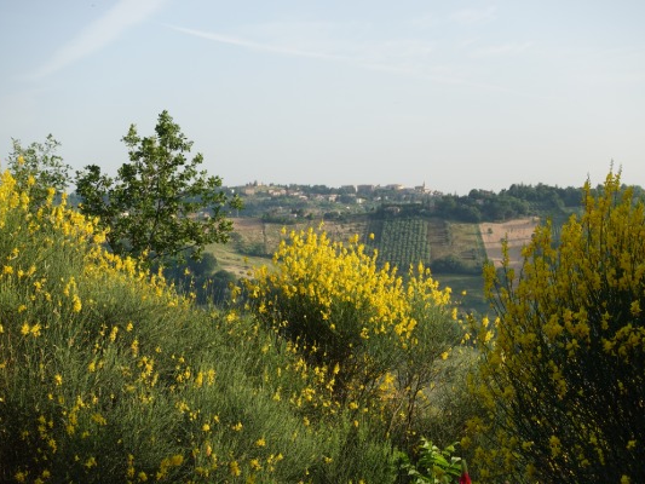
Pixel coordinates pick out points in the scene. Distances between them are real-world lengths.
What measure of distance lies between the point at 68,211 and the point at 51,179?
11.9m

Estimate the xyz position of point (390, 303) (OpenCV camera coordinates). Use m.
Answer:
(1.07, 0.97, 11.03)

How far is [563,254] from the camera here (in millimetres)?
4623

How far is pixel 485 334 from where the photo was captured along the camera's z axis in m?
4.78

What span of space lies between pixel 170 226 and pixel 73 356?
33.8 feet

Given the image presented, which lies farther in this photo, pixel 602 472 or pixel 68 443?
pixel 68 443

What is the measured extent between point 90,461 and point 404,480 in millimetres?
4865

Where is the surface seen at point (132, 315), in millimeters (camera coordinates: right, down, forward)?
(-2042, 788, 7535)

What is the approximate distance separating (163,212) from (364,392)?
7.38 metres

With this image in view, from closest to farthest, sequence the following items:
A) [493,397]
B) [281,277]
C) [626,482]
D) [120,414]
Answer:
[626,482]
[493,397]
[120,414]
[281,277]

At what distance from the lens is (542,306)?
15.1ft

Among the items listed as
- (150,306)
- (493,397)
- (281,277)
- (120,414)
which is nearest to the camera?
(493,397)

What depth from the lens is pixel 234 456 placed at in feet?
19.6

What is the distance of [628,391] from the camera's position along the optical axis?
4.12 meters

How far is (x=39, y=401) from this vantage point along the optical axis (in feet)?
18.9

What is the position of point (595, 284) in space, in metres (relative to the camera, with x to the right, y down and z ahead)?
(1.69, 0.27, 4.29)

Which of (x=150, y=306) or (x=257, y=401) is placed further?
(x=150, y=306)

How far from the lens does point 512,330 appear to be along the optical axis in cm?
467

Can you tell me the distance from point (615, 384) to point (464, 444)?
112 cm

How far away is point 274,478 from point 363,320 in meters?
4.91

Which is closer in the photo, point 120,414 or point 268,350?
point 120,414

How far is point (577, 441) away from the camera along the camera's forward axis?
14.1 ft

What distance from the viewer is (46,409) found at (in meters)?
5.78
